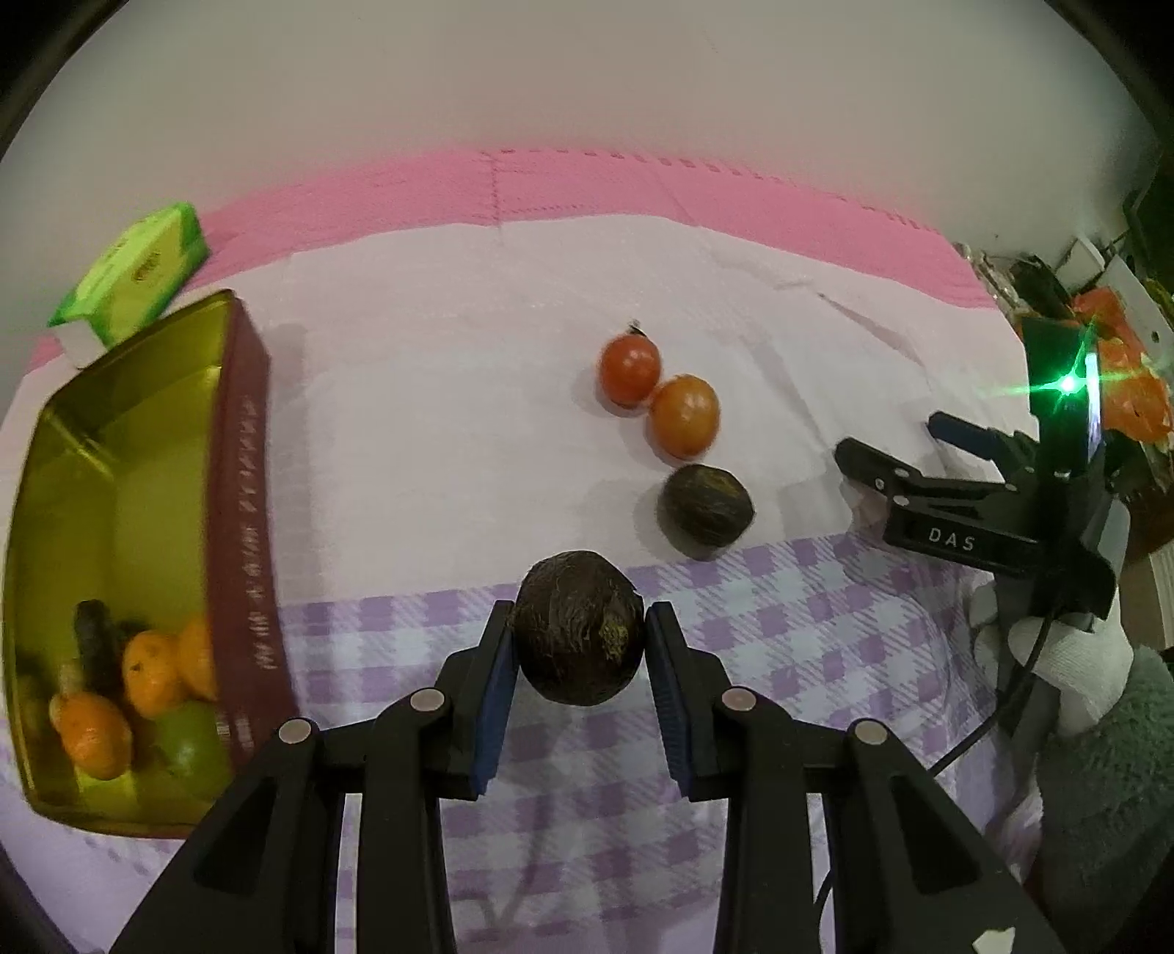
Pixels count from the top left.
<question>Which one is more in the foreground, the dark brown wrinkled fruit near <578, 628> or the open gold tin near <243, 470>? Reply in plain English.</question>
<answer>I'd say the dark brown wrinkled fruit.</answer>
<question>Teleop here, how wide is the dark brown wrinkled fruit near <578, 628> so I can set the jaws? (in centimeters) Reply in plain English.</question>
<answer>Roughly 3.2 cm.</answer>
